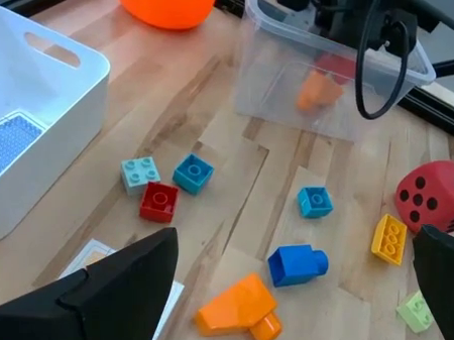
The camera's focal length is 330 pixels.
If a hand at the photo's centre retreats from the blue brick at (298, 263), does it go left or right? Answer: left
Which of the red plastic two-stud brick at (156, 205) or the blue brick at (298, 263) does not have the other one to its right, from the camera's view? Answer: the blue brick
From the camera's view, can you rule out the red plastic two-stud brick at (156, 205) being to the left of the pink-red die at (439, 193)? Answer: no
